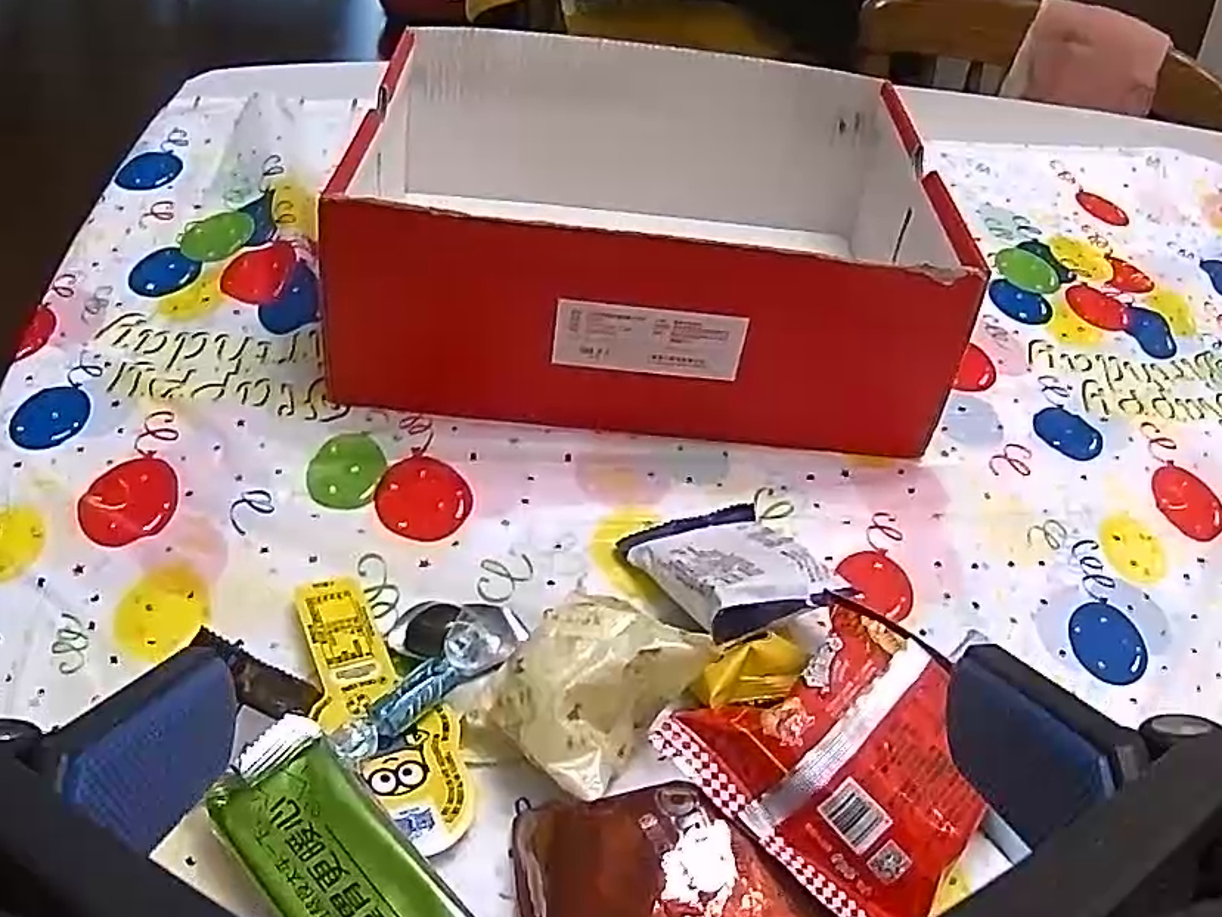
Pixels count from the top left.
[request] To tow the red pack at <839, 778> toward the nearer side edge of the picture, do you pull it right?
(A) no
(B) yes
[reply] (B)
[request] Which vertical edge of the frame is the closest one to the red pack, right or left?
(A) left
(B) right
[reply] (B)
[request] With x increasing rightward, is the step dx from the image centre to the pink cloth at <1092, 59> positive?
(A) yes
(B) no
[reply] (A)
